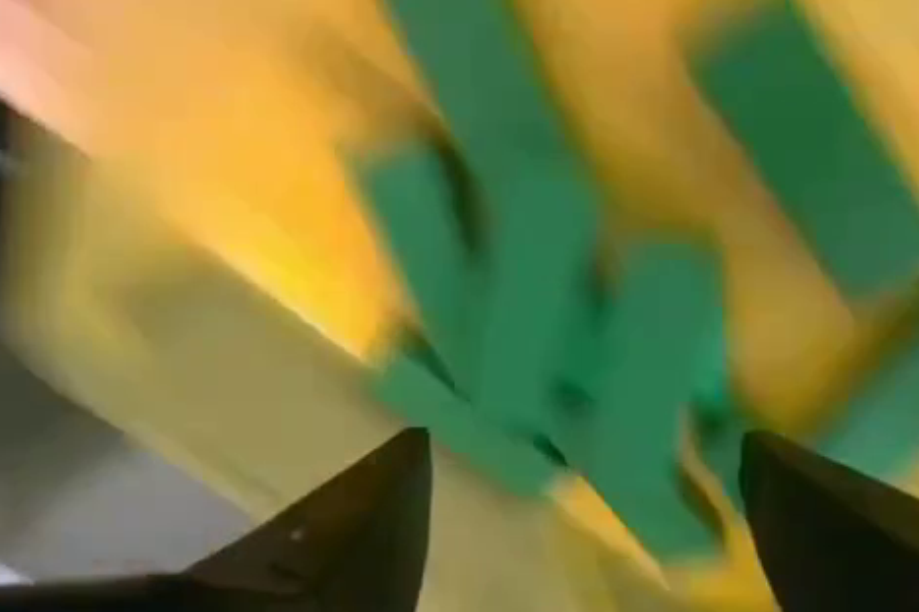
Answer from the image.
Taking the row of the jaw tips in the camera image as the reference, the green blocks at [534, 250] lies above it.
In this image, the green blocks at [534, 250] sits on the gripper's left.
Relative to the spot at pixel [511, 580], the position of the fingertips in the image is higher.
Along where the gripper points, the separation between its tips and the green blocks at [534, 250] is 0.068 m.
